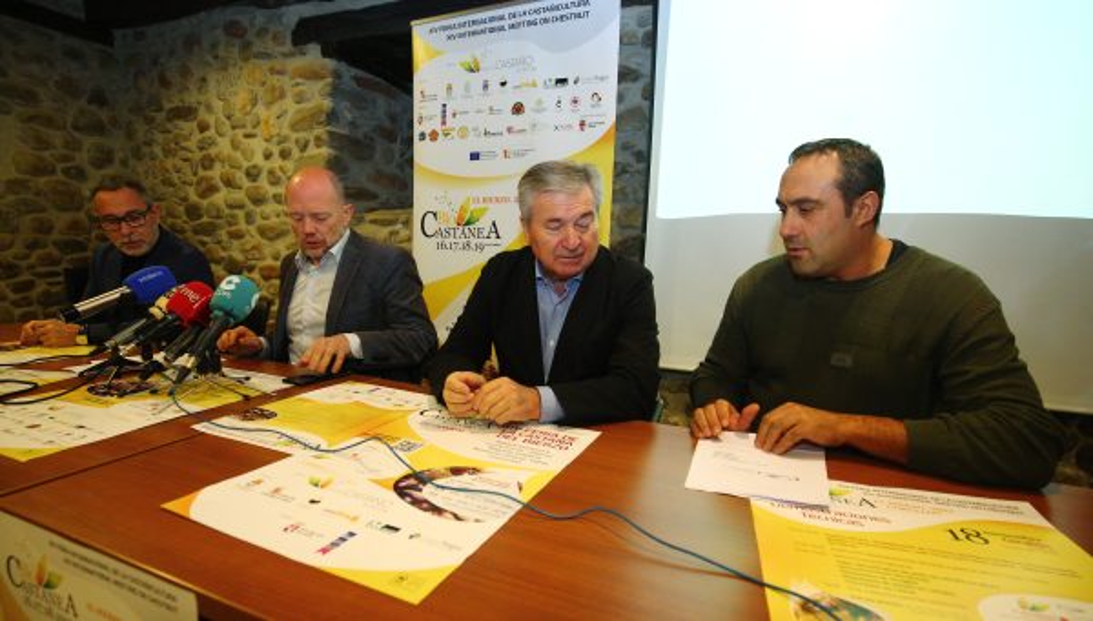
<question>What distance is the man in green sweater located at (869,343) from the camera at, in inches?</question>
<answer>Approximately 43.9 inches</answer>
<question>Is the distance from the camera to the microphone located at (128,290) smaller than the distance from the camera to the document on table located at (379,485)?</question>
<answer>No</answer>
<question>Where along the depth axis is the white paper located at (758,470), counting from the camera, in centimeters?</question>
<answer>Approximately 85.4 centimeters</answer>
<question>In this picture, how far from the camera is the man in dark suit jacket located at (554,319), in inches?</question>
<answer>Approximately 51.9 inches</answer>
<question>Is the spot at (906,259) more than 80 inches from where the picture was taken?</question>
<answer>No</answer>
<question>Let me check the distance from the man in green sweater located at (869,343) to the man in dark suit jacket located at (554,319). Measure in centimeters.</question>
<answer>Approximately 60.4 centimeters</answer>
